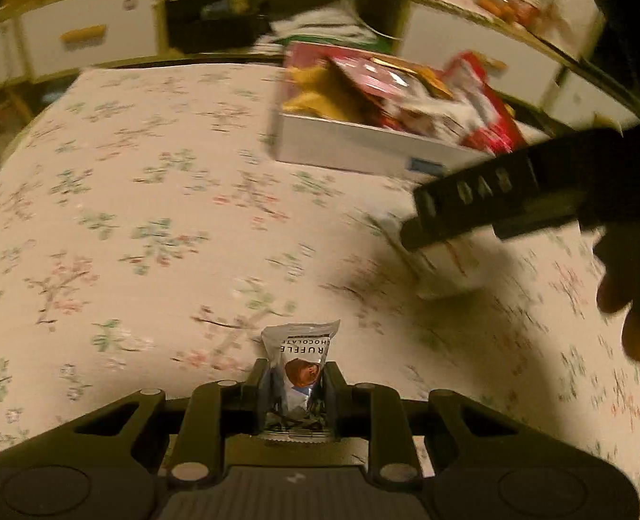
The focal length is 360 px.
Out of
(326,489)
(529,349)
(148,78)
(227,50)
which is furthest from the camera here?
(227,50)

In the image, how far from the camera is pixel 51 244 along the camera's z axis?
0.197 m

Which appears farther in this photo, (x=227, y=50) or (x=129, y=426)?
(x=227, y=50)

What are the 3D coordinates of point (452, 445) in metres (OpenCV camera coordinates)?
(0.030, 0.041, 0.067)

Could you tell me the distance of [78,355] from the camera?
16.3 centimetres

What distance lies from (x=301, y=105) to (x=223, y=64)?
21.1 centimetres

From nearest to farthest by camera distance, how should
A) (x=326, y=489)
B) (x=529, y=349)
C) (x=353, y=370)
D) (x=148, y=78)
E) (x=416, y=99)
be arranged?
(x=326, y=489), (x=353, y=370), (x=529, y=349), (x=416, y=99), (x=148, y=78)

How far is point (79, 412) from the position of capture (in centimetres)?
14.4

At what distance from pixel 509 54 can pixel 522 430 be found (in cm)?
98.0

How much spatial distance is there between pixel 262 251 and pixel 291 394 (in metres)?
0.120

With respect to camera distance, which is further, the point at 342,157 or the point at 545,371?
the point at 342,157

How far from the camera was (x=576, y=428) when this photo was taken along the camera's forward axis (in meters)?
0.182

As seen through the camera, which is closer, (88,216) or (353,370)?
(353,370)

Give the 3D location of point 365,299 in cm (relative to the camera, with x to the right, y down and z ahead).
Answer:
(2.9, 2.4, 21.9)

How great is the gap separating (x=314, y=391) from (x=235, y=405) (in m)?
0.041

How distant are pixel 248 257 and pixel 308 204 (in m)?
0.066

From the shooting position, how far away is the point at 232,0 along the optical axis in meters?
0.574

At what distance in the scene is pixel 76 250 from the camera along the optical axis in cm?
19.9

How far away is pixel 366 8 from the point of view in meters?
0.723

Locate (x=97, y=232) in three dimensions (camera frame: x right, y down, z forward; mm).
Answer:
(-154, -22, 211)

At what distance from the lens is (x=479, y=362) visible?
8.02 inches

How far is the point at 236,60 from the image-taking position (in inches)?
28.82

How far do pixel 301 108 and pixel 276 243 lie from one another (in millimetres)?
118
